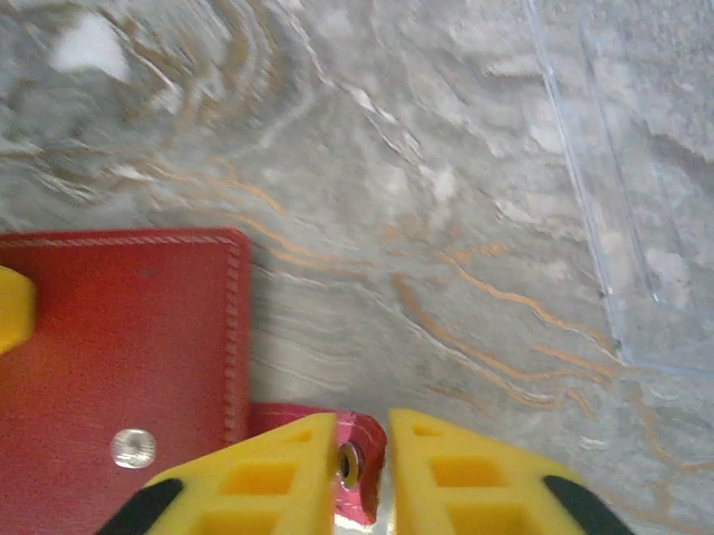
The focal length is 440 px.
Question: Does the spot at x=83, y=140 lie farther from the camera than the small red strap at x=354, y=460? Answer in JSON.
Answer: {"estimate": true}

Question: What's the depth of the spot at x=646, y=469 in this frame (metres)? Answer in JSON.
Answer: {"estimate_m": 0.109}

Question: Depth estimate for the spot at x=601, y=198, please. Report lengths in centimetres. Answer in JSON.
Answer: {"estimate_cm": 11.2}

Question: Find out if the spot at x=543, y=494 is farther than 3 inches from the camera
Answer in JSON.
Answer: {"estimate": false}

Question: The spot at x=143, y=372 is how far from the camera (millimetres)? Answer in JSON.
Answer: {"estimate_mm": 102}

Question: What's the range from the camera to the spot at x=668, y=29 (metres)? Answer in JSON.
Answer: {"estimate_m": 0.112}

